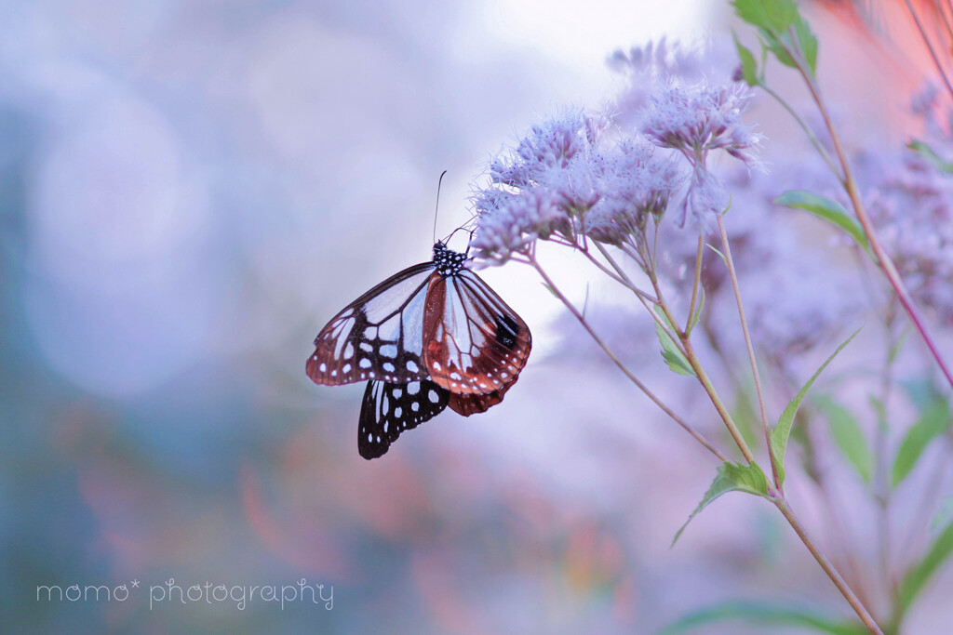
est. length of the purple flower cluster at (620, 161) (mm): 88
